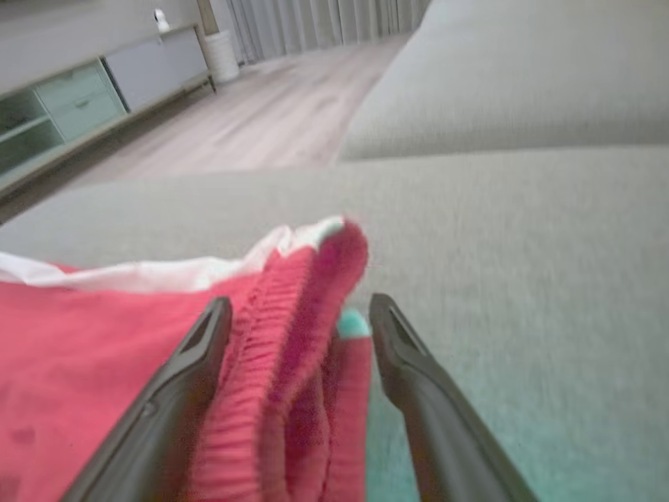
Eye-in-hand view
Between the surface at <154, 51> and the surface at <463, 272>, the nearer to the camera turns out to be the surface at <463, 272>.
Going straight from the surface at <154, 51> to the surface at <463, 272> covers 2696 millimeters.
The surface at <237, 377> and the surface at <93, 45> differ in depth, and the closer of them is the surface at <237, 377>.
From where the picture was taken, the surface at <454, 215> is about 211 millimeters away.
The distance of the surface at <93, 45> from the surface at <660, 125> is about 2859 millimeters.
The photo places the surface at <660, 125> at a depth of 374 millimeters.
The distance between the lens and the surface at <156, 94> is 2218 millimeters.
